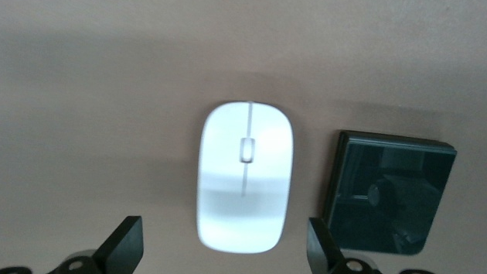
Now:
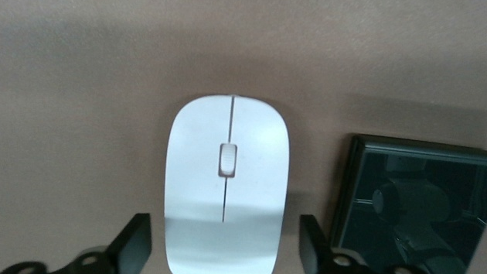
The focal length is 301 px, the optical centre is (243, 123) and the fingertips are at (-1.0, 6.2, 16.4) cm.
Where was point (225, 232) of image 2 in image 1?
[244, 204]
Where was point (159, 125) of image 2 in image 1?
[191, 125]
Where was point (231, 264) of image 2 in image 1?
[248, 230]
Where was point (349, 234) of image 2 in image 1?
[336, 212]
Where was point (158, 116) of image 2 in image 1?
[190, 118]
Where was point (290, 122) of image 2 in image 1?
[293, 122]
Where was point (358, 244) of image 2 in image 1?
[344, 217]
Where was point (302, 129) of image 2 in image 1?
[302, 127]
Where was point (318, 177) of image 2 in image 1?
[313, 164]
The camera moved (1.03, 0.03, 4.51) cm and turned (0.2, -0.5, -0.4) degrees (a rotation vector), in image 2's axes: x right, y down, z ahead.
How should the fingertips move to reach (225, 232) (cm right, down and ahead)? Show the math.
Same point in image 1: (244, 204)
Lens distortion: small
Without the rotation = (244, 204) rotated by (-0.2, 0.5, 0.4) degrees = (246, 205)
Disparity in y = 205 - 232 = -27 px
Pixels from centre = 205 - 123 = 82 px
Depth = (focal length * move down - pixels from centre * move ahead) / disparity = (301 * 0.03 - 82 * 4.51) / (-27) = (9.03 - 369.82) / (-27) = -360.79 / (-27) = 13.4 cm
Right of the camera = (x - centre x) * depth / focal length = (225 - 243) * 13.4 / 301 = -0.8 cm
Down from the camera = (y - centre y) * depth / focal length = (232 - 123) * 13.4 / 301 = 4.9 cm
Offset = (right, down, depth) - fingertips = (-0.8, 4.9, 13.4) - (-1.0, 6.2, 16.4) = (0.2, -1.3, -3.0) cm
Is that point where the fingertips would close? maybe
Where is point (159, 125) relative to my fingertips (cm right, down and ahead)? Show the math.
Same point in image 1: (191, 125)
Lens distortion: small
Without the rotation = (191, 125) rotated by (-0.2, 0.5, 0.4) degrees = (194, 126)
Disparity in x = 194 - 159 = 35 px
Pixels from centre = 194 - 243 = -49 px
Depth = (focal length * move right - pixels from centre * move ahead) / disparity = (301 * 1.03 - (-49) * 4.51) / 35 = (310.03 - (-220.99)) / 35 = 531.02 / 35 = 15.2 cm
Right of the camera = (x - centre x) * depth / focal length = (159 - 243) * 15.2 / 301 = -4.2 cm
Down from the camera = (y - centre y) * depth / focal length = (125 - 123) * 15.2 / 301 = 0.1 cm
Offset = (right, down, depth) - fingertips = (-4.2, 0.1, 15.2) - (-1.0, 6.2, 16.4) = (-3.2, -6.1, -1.2) cm
Is that point where the fingertips would close? no
